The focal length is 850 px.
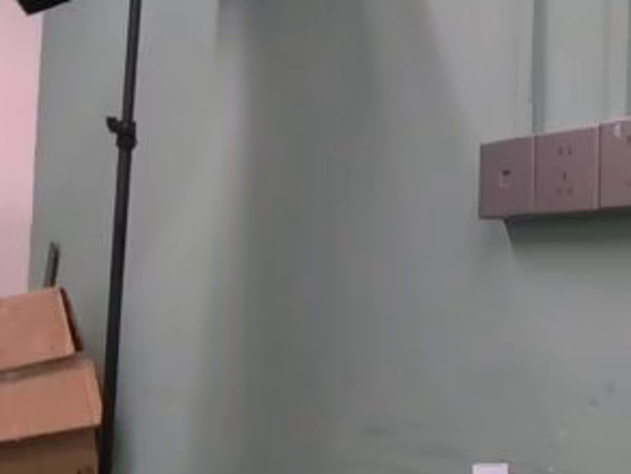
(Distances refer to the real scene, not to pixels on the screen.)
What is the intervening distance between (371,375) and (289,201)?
349 millimetres

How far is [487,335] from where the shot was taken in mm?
983

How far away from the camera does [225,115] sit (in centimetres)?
160.6

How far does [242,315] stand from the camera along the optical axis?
150.4cm

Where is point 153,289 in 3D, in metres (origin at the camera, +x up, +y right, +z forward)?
(-0.112, -0.334, 1.851)

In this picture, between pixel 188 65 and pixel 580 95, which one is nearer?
pixel 580 95

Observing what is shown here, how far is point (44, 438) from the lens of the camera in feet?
6.16

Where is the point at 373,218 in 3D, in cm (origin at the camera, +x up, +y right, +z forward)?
(2.5, 8.3, 119.1)

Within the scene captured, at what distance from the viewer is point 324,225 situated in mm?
1301

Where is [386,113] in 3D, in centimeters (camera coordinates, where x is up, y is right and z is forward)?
(17.2, 10.0, 118.0)

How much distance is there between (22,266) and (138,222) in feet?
2.95

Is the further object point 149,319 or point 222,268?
point 149,319

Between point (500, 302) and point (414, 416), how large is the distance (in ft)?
0.71

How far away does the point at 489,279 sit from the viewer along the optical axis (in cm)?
98.5

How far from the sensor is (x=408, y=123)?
113.5 centimetres

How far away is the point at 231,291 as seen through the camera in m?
1.54

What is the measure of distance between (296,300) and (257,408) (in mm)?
215

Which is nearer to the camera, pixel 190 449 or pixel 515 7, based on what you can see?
pixel 515 7

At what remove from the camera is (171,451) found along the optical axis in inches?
68.18

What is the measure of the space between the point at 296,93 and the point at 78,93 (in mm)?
1167

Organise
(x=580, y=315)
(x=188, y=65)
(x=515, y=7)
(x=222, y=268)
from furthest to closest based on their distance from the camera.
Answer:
(x=188, y=65) > (x=222, y=268) > (x=515, y=7) > (x=580, y=315)

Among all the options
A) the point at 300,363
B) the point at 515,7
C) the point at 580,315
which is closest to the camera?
the point at 580,315

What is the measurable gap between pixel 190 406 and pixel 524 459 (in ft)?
2.90
